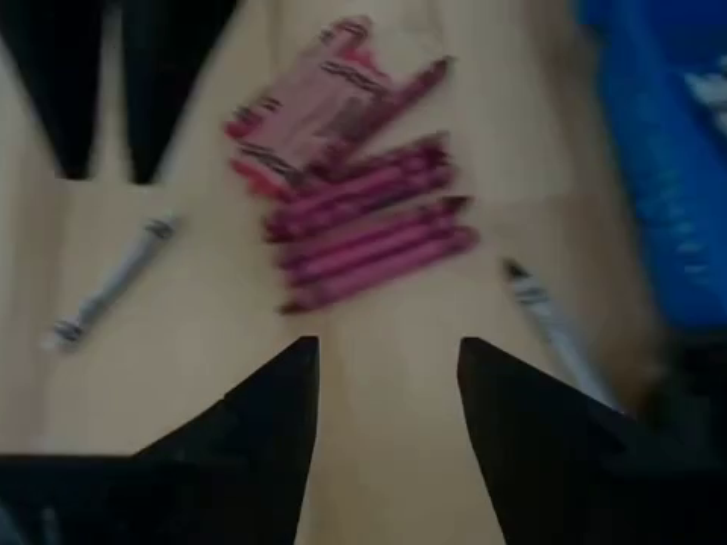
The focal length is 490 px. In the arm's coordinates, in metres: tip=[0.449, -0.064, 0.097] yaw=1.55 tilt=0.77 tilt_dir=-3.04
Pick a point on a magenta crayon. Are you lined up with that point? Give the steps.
Magenta crayon: at (300, 227)
Going straight down, the gripper lands at: (404, 419)
Error right in the picture ≈ -0.042 m
Error up in the picture ≈ 0.082 m
Picture right, in the arm's axes = (cos(yaw), sin(yaw)) = (cos(1.55), sin(1.55)) = (0.021, 1.000)
Picture up, in the arm's axes = (-sin(yaw), cos(yaw)) = (-1.000, 0.021)
Move = error right × picture right + error up × picture up = -0.042 × (0.021, 1.000) + 0.082 × (-1.000, 0.021) = (-0.083, -0.040) m
New position = tip + move = (0.449, -0.064) + (-0.083, -0.040) = (0.366, -0.104) m
Distance to move = √((-0.083)² + (-0.040)²) = 0.092 m
Lined up (within 0.02 m)? 0.092 ≥ 0.02, so no
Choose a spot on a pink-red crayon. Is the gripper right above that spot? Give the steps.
Pink-red crayon: at (317, 295)
Going straight down, the gripper lands at: (404, 419)
Error right in the picture ≈ -0.034 m
Error up in the picture ≈ 0.051 m
Picture right, in the arm's axes = (cos(yaw), sin(yaw)) = (cos(1.55), sin(1.55)) = (0.021, 1.000)
Picture up, in the arm's axes = (-sin(yaw), cos(yaw)) = (-1.000, 0.021)
Move = error right × picture right + error up × picture up = -0.034 × (0.021, 1.000) + 0.051 × (-1.000, 0.021) = (-0.052, -0.033) m
New position = tip + move = (0.449, -0.064) + (-0.052, -0.033) = (0.397, -0.097) m
Distance to move = √((-0.052)² + (-0.033)²) = 0.062 m
Lined up (within 0.02 m)? 0.062 ≥ 0.02, so no
